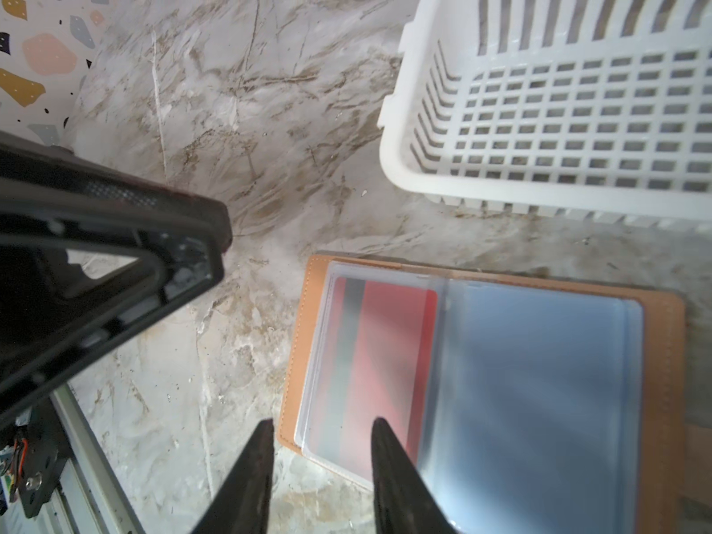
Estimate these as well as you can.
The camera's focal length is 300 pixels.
Measured from the camera, the card holder located at (294, 351) is 0.174m away.
Relative to the camera, the surface at (149, 357) sits at a depth of 0.229m.
The distance separating the card holder located at (294, 351) and the surface at (471, 147) is roughly 0.142m.
